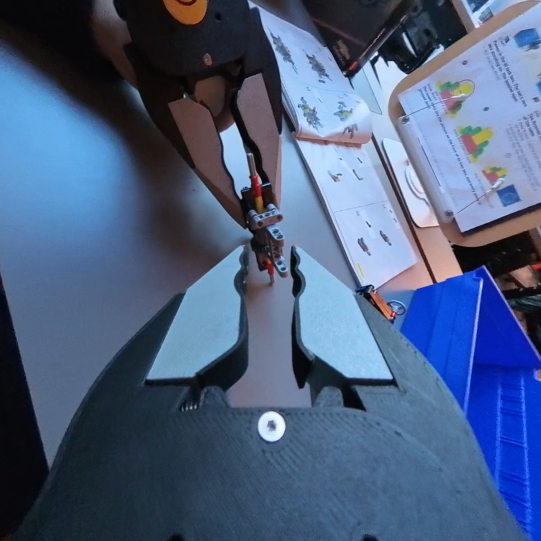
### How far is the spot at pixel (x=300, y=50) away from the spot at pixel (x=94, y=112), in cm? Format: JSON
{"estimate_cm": 41.3}

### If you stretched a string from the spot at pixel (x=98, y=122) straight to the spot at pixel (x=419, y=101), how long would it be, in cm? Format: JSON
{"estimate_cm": 50.8}

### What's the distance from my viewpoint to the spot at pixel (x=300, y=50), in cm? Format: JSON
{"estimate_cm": 42.8}

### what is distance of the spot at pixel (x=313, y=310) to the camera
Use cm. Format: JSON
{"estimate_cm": 8.7}

